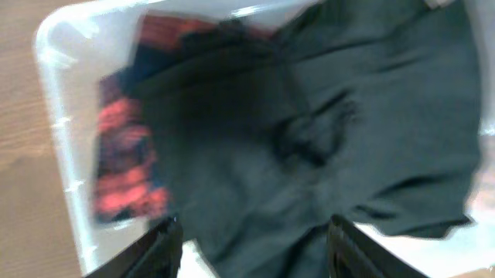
Q: lateral offset of the black garment at pixel x=312, y=122 from the end effector's fingertips. Tell me briefly. Answer: Maybe 0.050m right.
how far forward must the claw go to be level with the black garment at pixel x=312, y=122
Answer in a sentence. Answer: I'd say 0.113m.
